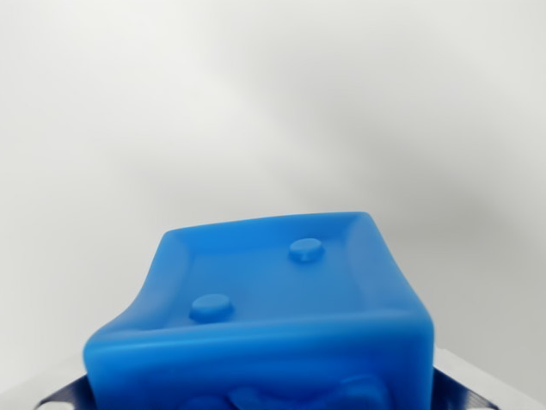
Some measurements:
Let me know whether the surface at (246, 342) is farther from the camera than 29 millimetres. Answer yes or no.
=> Yes
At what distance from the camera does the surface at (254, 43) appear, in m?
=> Its depth is about 0.232 metres.
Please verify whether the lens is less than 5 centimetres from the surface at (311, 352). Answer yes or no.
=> No
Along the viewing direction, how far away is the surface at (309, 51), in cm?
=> That's 23.3 centimetres.
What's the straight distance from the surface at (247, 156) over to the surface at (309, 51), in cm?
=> Around 6.6 centimetres, point to point.
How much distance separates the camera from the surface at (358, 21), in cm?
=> That's 22.8 centimetres.
